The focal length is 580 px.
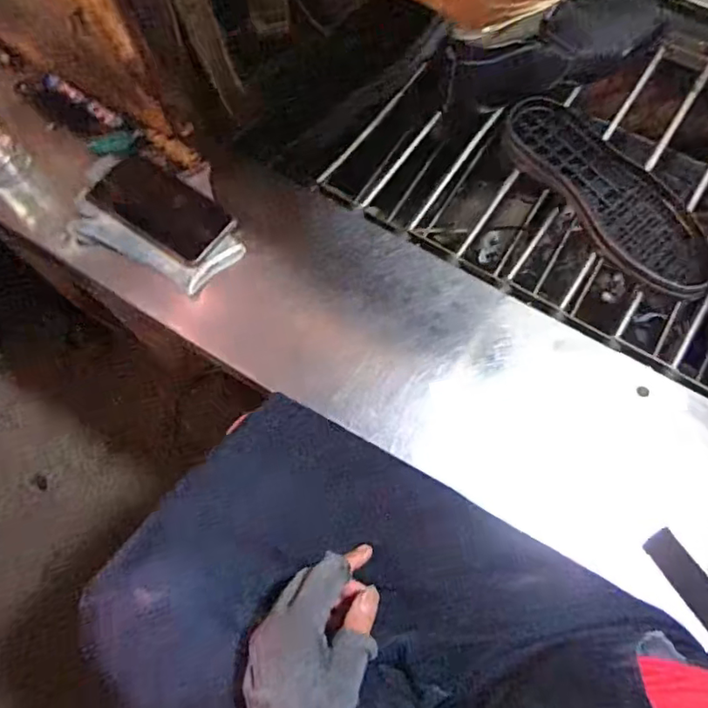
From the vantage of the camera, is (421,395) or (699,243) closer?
(421,395)

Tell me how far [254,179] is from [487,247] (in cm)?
77.6

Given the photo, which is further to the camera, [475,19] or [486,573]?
[486,573]

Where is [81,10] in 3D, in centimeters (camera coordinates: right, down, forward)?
(-26.5, -33.5, 57.5)

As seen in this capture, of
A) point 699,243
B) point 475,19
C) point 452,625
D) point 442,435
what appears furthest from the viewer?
point 699,243

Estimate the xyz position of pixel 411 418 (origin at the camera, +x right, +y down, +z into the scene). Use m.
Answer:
(0.056, 0.062, 0.564)

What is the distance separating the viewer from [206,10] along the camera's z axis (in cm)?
58.6

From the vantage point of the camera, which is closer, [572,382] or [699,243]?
[572,382]

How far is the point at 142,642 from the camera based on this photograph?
18.98 inches

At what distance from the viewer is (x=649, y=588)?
19.96 inches

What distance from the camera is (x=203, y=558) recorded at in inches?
20.27

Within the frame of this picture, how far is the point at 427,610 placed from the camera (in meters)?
0.49

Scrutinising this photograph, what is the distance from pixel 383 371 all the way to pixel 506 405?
12.7cm

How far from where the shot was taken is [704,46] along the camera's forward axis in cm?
74.9

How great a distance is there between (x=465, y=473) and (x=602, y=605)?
157 mm

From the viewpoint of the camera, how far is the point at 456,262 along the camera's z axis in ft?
2.13

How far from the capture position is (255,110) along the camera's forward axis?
2.253ft

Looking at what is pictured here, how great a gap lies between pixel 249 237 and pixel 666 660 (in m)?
0.54

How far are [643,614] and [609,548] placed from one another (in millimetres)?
70

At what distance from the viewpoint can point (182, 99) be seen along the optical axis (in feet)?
2.13

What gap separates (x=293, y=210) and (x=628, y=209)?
387 millimetres

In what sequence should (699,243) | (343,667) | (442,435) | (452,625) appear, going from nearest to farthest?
1. (343,667)
2. (452,625)
3. (442,435)
4. (699,243)

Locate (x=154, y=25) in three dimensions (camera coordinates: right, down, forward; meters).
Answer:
(-0.192, -0.317, 0.567)
